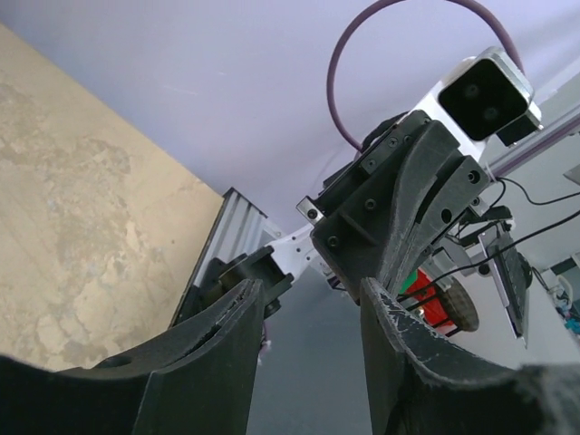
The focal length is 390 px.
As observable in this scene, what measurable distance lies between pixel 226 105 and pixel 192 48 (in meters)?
0.107

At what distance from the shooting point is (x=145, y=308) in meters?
0.539

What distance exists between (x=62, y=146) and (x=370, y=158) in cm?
52.8

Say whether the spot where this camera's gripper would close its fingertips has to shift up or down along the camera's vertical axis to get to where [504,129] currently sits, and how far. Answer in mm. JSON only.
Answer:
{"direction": "up", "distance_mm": 81}

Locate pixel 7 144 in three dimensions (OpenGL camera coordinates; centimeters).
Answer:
(-36.1, 9.4, -53.8)

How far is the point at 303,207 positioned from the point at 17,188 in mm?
438

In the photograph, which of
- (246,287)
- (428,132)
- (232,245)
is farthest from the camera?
(232,245)

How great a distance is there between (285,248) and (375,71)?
1.247ft

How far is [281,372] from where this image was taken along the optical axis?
24.93 inches

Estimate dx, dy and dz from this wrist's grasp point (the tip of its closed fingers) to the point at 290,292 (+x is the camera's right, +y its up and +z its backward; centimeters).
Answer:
(-0.6, -12.1, -62.5)

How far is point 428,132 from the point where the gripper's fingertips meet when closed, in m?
0.119

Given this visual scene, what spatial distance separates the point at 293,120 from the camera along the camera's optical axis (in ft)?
2.418

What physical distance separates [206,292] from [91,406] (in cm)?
57.4

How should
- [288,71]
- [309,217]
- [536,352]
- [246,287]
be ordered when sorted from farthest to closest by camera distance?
1. [536,352]
2. [288,71]
3. [309,217]
4. [246,287]

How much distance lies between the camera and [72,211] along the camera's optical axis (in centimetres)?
54.5

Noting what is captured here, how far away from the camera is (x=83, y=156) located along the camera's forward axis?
2.009ft

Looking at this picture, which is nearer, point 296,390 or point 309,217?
point 309,217

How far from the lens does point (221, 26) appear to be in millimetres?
645

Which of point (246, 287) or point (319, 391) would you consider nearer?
point (246, 287)

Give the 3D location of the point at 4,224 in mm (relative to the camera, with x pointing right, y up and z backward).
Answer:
(-323, -8, -476)

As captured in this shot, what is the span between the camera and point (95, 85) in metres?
0.714

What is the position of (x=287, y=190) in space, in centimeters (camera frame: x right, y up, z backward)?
(-0.3, 5.6, -83.0)

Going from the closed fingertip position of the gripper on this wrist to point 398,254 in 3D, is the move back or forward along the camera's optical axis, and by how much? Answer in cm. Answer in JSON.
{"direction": "forward", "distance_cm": 2.2}

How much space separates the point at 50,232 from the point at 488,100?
50.8 cm

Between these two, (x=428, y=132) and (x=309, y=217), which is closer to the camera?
(x=428, y=132)

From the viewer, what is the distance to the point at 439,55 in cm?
67.0

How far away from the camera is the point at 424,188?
0.660ft
